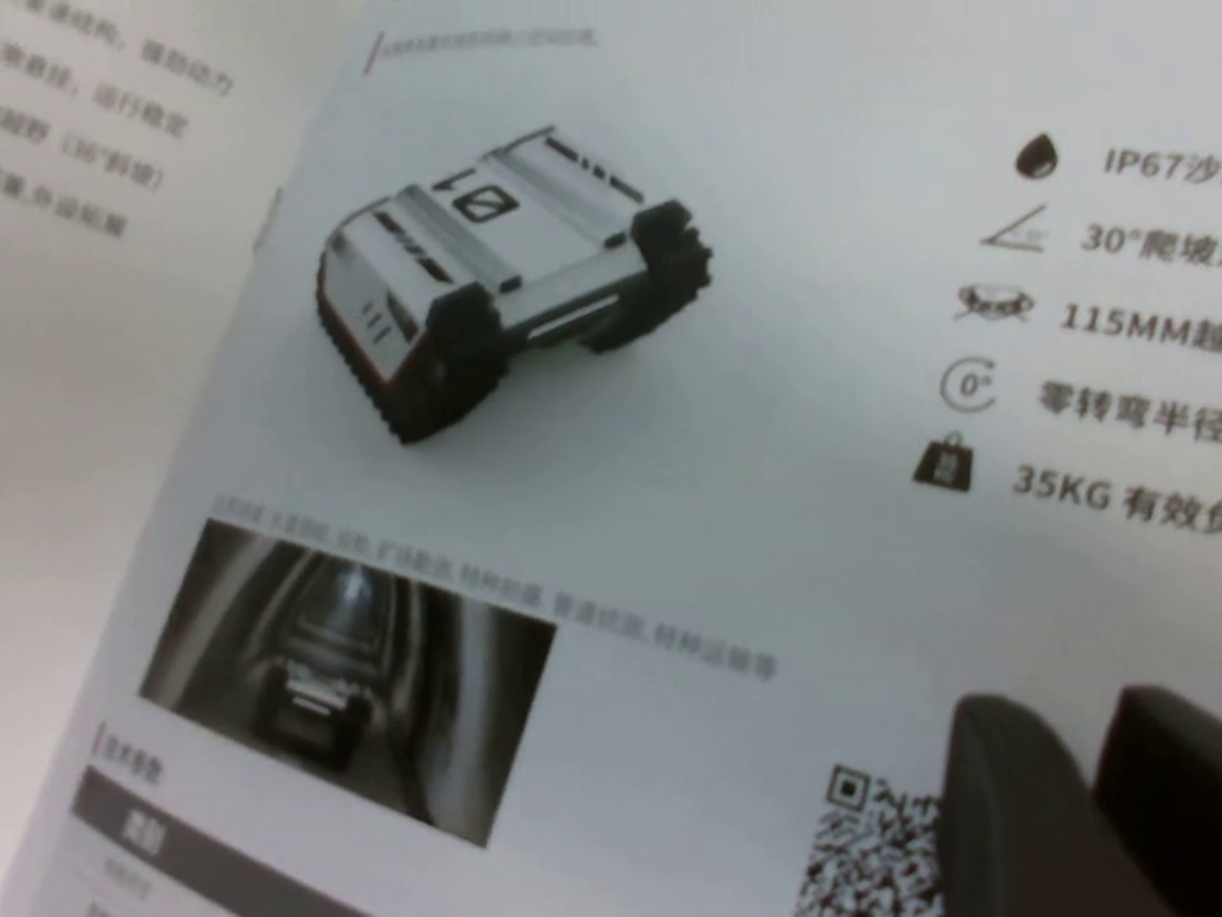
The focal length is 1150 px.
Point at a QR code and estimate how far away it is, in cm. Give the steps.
Pixel: (871, 868)
Opposite edges: (816, 841), (934, 841)
Size in the image = 934 - 816 = 118 px
Real size ≈ 1.1 cm
Depth = focal length · real size / size in the image = 1150 · 1.1 / 118 = 10.7 cm
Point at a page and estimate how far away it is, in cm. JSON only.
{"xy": [613, 619], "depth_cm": 12.8}
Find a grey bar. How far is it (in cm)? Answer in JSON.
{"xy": [197, 860], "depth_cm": 14.1}
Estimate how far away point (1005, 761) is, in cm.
10.2
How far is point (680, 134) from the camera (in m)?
0.14
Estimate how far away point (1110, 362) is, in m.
0.12
